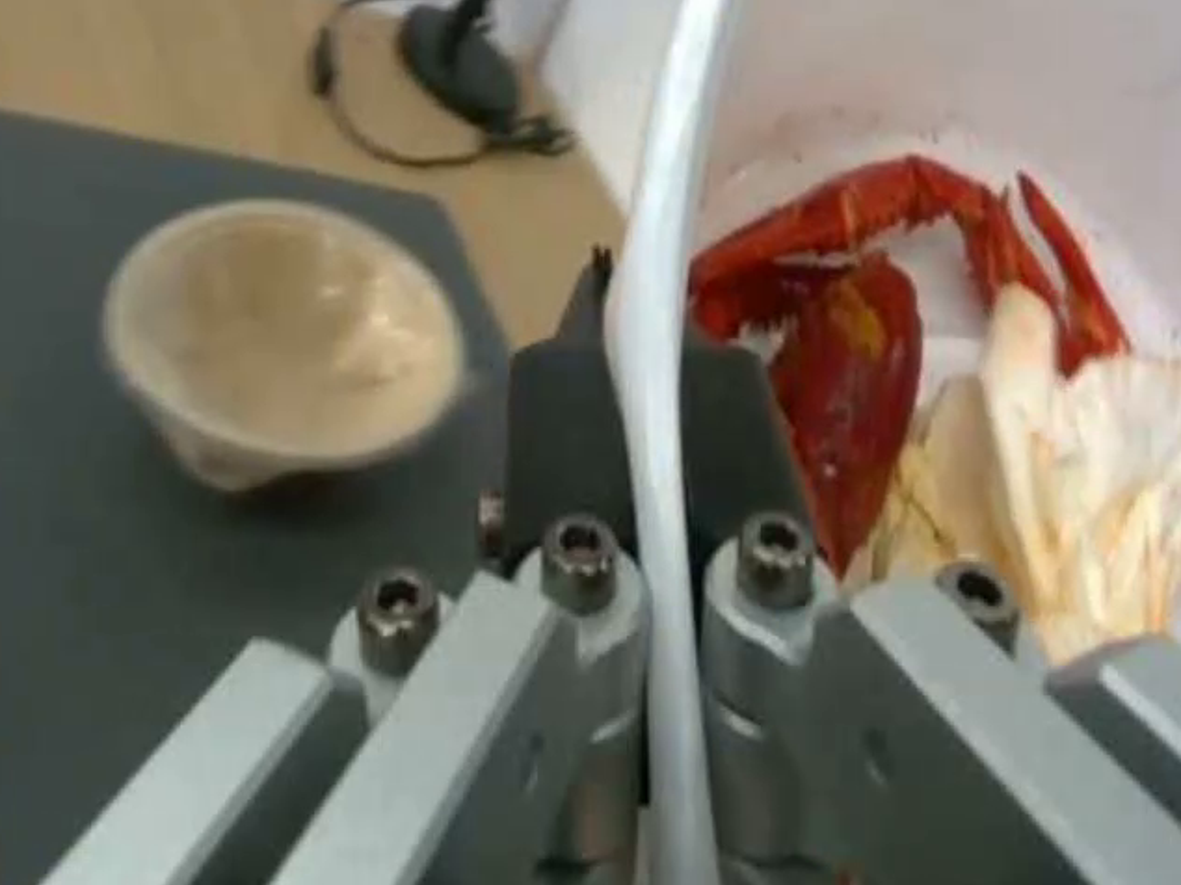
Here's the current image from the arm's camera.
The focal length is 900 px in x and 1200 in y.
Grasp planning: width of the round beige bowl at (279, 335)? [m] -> Best guess: 0.150 m.
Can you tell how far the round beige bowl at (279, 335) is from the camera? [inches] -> Somewhere near 22.3 in.
